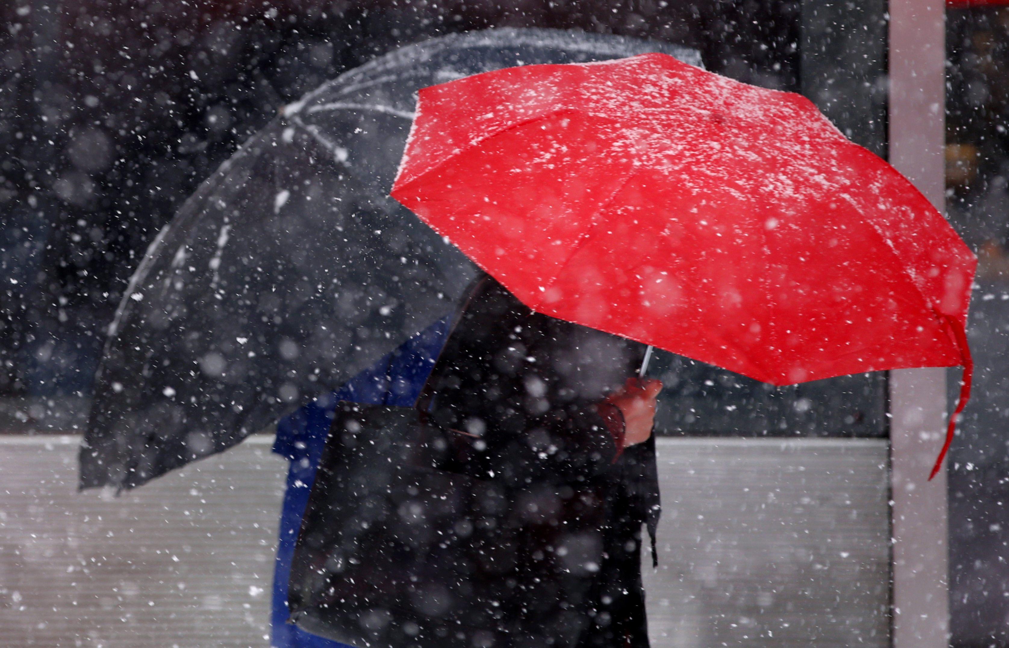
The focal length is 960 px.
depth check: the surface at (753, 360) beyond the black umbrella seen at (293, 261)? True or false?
false
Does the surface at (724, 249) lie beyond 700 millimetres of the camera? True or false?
true
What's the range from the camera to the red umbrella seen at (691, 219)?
Somewhere near 130.1 centimetres.
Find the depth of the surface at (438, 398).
Maybe 143.7 centimetres.
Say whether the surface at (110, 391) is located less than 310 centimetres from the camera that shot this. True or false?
true
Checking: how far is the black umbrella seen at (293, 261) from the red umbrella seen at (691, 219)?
Estimated: 67.9 centimetres.
